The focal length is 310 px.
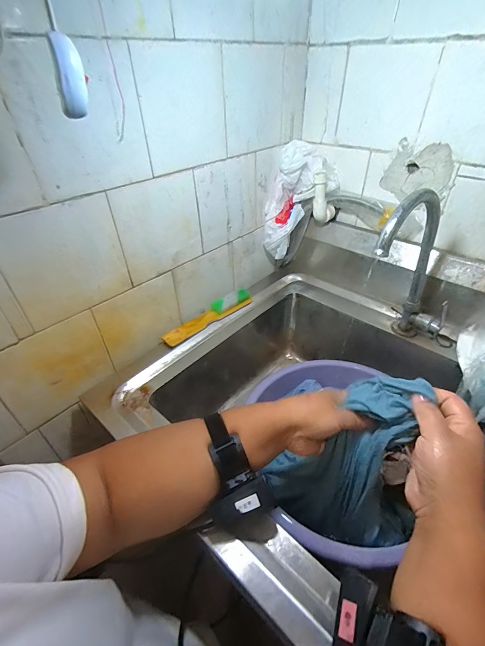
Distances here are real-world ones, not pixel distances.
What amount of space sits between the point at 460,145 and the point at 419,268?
200mm

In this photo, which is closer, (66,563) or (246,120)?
(66,563)

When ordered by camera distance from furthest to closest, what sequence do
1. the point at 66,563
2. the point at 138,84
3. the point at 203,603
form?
the point at 203,603
the point at 138,84
the point at 66,563

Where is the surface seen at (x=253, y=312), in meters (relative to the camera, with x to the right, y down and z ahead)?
(0.024, -0.023, 0.653)

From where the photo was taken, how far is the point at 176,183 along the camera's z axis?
48.7cm

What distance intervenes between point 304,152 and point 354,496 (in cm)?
58.7

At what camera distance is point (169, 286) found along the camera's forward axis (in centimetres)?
56.3

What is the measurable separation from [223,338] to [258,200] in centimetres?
29.1

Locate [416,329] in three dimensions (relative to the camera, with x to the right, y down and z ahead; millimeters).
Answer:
(331, 12, 598)

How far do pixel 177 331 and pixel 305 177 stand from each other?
40.5 centimetres

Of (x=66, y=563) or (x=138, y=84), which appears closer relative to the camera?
(x=66, y=563)

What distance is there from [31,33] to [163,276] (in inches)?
12.63

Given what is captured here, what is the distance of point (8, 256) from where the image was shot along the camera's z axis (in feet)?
1.21

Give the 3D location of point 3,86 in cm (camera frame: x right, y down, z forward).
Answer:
(-23.3, -23.1, 30.7)

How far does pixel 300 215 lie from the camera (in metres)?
0.67

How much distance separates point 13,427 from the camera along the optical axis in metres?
0.46

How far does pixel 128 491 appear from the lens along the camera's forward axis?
1.069 feet

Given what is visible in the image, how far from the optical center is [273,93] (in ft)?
1.86

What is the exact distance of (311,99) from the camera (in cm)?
61.0

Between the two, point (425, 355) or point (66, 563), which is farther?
point (425, 355)

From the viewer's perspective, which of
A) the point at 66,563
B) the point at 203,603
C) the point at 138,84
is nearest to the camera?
the point at 66,563

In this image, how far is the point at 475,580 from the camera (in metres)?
0.23

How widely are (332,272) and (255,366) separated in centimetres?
27.7
